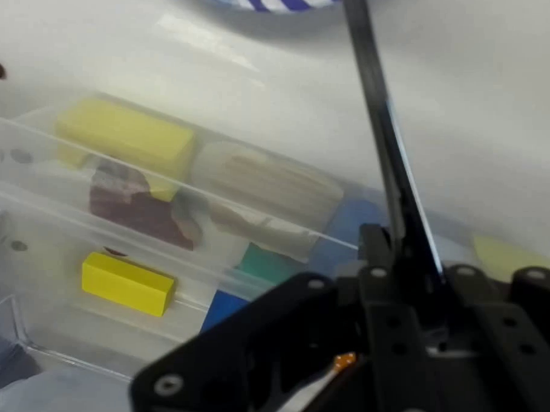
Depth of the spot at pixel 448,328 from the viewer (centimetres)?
10.6 centimetres.

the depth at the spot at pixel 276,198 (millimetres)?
248 millimetres.

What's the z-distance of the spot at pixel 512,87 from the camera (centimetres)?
19.4 centimetres.

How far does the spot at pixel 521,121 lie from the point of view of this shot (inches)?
8.0 inches.

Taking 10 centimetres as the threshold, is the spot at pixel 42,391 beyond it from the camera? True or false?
True.

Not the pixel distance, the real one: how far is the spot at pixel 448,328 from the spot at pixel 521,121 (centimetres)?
14.0 centimetres.

